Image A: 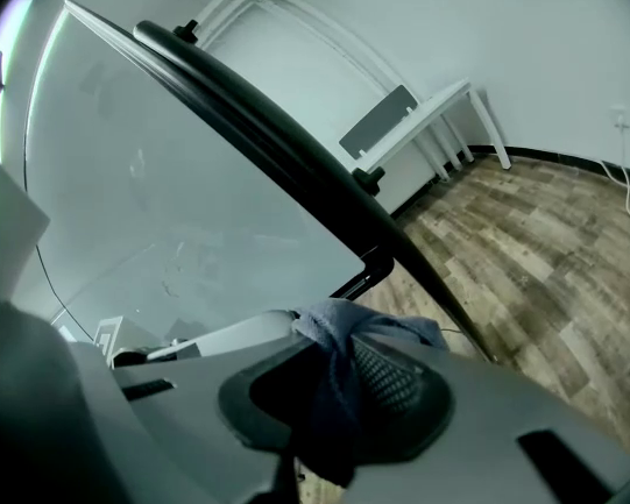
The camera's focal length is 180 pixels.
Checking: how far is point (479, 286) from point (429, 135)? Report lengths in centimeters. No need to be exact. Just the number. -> 124
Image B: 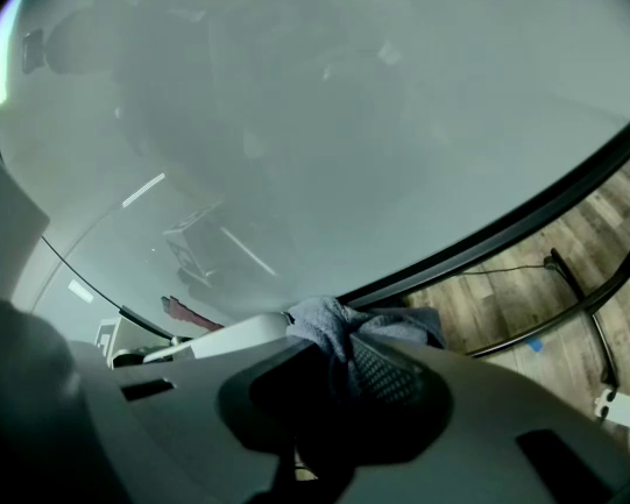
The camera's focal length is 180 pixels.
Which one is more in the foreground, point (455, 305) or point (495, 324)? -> point (495, 324)
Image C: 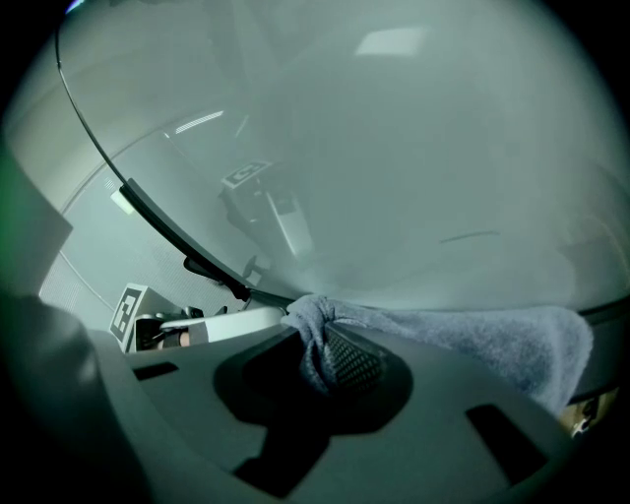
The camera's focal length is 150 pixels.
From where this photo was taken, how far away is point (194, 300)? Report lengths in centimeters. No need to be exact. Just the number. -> 98
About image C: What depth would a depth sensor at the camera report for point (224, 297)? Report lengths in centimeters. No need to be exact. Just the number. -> 116
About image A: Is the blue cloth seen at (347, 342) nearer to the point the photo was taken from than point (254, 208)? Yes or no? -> yes
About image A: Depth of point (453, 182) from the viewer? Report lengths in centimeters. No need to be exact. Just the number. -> 106
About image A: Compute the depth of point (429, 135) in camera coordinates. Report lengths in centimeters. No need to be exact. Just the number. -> 107
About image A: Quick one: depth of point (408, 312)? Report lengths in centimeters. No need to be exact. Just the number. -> 80
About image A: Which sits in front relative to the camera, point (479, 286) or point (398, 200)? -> point (479, 286)
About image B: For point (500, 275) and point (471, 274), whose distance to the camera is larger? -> point (471, 274)
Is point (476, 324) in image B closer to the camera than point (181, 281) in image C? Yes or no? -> yes
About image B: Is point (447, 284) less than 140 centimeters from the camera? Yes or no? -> yes
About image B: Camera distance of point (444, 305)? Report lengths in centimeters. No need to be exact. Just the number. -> 59
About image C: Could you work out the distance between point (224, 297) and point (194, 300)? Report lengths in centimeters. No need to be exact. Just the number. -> 26
